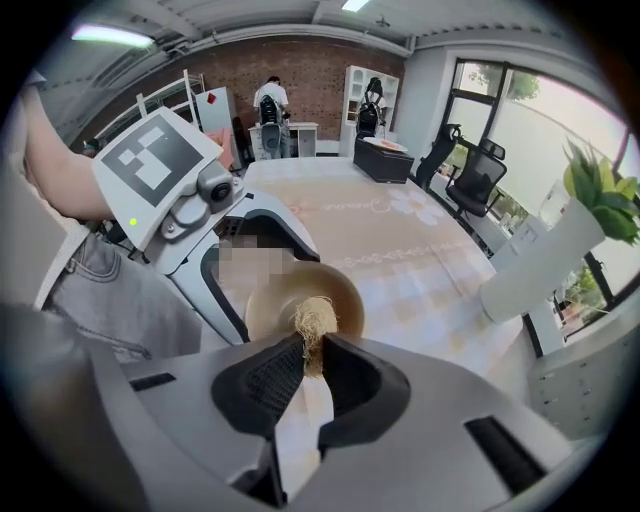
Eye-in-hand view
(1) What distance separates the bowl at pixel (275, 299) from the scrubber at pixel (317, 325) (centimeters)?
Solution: About 9 cm
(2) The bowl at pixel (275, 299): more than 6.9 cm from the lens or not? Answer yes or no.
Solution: Yes
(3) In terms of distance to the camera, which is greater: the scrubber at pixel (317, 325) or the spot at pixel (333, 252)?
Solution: The spot at pixel (333, 252)
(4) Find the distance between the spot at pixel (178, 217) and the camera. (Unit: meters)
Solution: About 0.09 m
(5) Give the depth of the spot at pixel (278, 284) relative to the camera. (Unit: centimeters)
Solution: About 17 cm
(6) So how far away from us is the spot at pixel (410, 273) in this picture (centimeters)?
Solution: About 23 cm
